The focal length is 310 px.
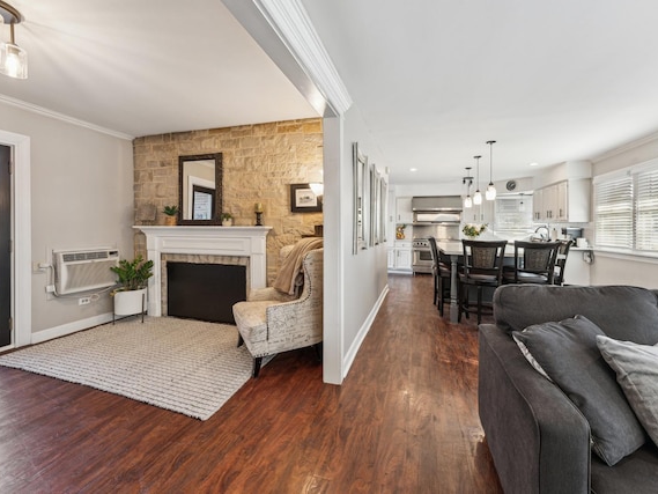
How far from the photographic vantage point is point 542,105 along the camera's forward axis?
306cm

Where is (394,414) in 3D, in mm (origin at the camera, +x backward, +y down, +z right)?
(-2097, 1118, 437)

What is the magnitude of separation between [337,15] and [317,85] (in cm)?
37

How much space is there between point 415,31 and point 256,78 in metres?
1.34

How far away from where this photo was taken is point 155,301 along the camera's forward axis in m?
4.24

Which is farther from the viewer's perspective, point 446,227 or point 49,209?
point 446,227

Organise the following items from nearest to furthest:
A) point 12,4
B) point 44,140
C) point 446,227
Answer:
point 12,4, point 44,140, point 446,227

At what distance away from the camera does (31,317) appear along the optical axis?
10.7 ft

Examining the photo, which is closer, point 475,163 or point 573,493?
point 573,493

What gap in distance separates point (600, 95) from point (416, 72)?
180 cm

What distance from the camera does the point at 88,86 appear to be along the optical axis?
9.03 ft

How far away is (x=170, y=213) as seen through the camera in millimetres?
4047

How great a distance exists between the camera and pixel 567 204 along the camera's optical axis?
557 cm

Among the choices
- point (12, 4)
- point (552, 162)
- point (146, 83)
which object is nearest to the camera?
point (12, 4)

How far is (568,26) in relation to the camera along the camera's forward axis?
1.84m

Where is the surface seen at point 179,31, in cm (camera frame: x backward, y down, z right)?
(-199, -139, -96)

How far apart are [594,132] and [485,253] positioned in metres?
2.02

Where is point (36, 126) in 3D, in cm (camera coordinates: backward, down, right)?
(-327, -129, -315)

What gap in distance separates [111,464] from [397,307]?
159 inches

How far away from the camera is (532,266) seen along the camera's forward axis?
3.81 meters

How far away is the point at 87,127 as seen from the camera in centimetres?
375

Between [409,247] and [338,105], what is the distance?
21.6 ft

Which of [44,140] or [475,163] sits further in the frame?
[475,163]
